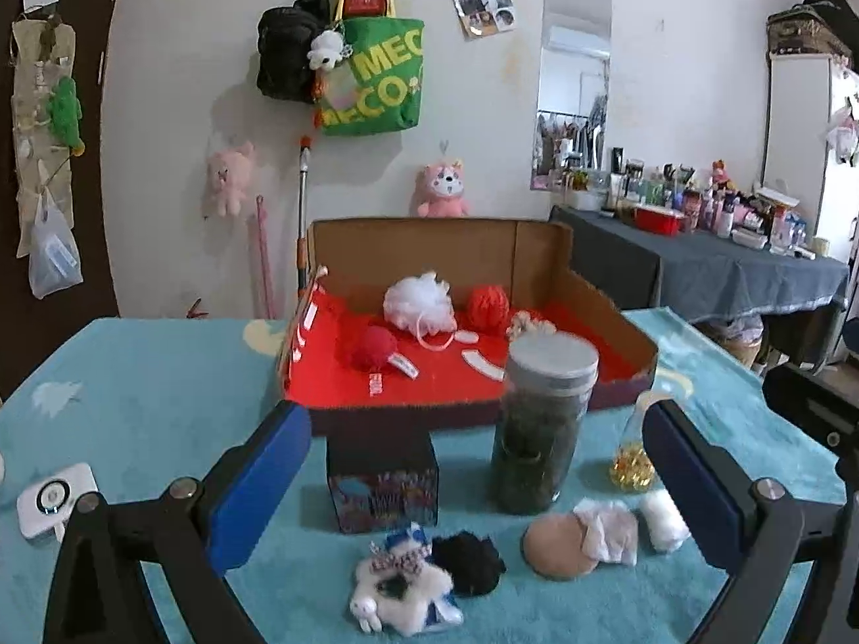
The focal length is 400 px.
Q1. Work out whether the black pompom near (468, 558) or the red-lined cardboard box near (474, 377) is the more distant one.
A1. My answer is the red-lined cardboard box.

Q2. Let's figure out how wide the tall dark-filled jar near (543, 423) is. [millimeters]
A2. Somewhere near 51 millimeters.

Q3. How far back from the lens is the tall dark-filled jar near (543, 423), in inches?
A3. Somewhere near 9.0 inches.

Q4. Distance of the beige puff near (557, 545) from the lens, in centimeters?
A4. Looks like 22.1 centimeters.

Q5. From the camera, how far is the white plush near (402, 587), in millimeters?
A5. The camera is 177 millimeters from the white plush near (402, 587).

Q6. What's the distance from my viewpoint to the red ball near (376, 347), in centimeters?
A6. Approximately 41.8 centimeters.

